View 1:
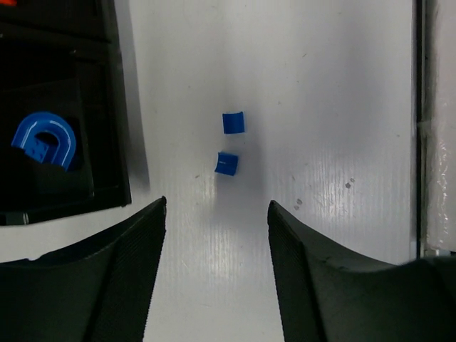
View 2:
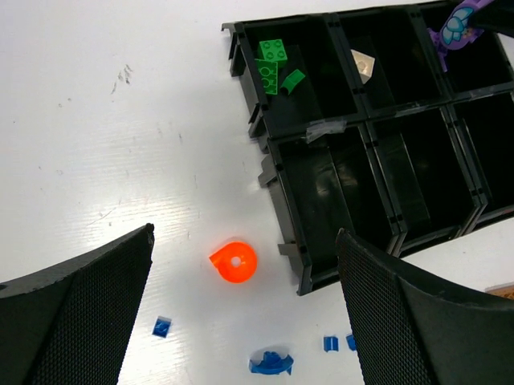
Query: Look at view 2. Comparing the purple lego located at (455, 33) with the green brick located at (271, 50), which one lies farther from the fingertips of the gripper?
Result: the purple lego
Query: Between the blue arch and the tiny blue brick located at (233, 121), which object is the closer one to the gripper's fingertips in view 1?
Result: the tiny blue brick
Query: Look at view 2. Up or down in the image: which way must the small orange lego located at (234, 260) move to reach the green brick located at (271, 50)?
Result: up
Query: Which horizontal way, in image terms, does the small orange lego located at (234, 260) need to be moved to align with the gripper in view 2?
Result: right
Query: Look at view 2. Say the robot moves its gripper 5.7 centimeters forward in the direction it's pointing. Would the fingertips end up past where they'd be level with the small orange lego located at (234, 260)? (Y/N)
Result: N
